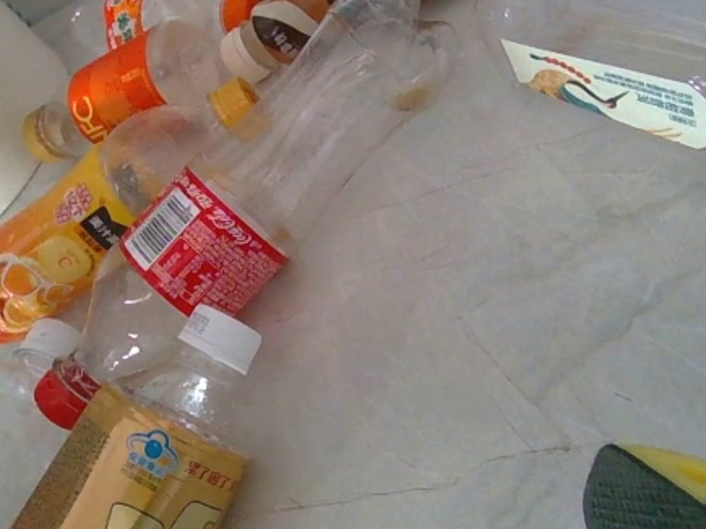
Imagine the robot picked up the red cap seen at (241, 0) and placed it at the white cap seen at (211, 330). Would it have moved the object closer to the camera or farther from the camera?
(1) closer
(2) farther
1

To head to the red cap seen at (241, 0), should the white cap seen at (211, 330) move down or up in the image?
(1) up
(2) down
1

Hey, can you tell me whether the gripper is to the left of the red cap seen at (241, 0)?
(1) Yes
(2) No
2

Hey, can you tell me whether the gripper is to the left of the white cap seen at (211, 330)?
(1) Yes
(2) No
2

